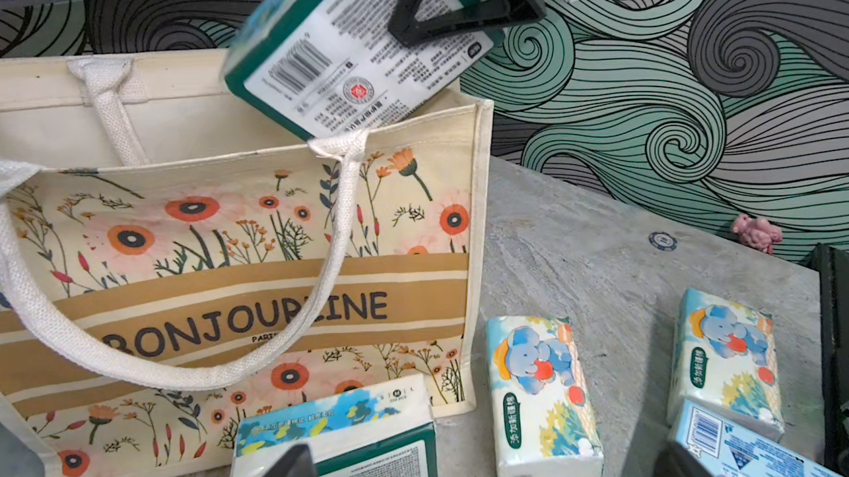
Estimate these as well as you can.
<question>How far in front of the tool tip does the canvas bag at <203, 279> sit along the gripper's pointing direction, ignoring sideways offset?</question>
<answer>21.1 cm</answer>
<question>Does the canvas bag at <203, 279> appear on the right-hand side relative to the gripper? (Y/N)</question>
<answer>N</answer>
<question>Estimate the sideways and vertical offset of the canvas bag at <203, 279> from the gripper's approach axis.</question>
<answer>left by 21.2 cm, down by 11.1 cm</answer>
